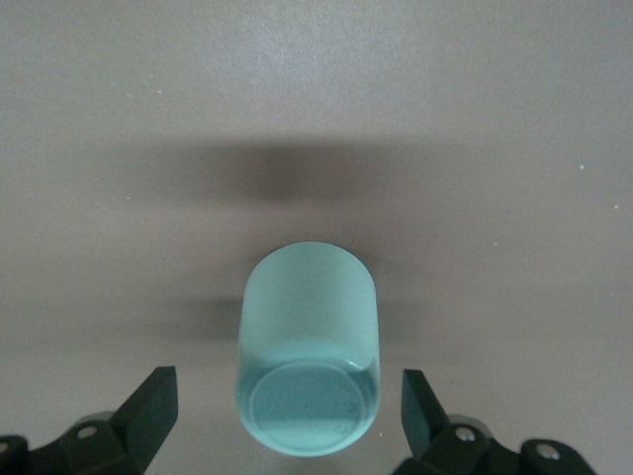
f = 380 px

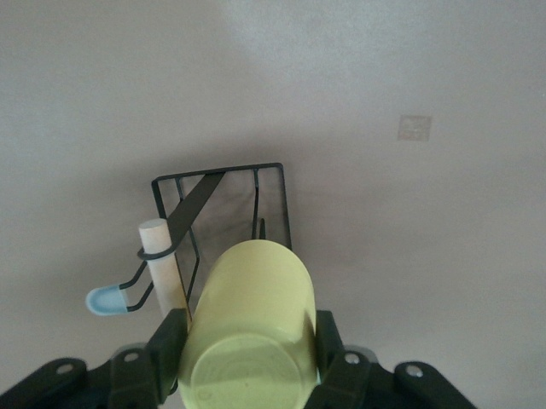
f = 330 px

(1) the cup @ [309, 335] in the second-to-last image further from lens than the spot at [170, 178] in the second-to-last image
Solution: no
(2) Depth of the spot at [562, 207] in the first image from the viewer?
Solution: 20.6 cm
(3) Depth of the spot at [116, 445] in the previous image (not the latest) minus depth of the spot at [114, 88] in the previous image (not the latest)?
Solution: -8.1 cm
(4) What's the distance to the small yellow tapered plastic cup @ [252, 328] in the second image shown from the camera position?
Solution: 12.3 cm
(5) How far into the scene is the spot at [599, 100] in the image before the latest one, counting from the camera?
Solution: 18.8 cm
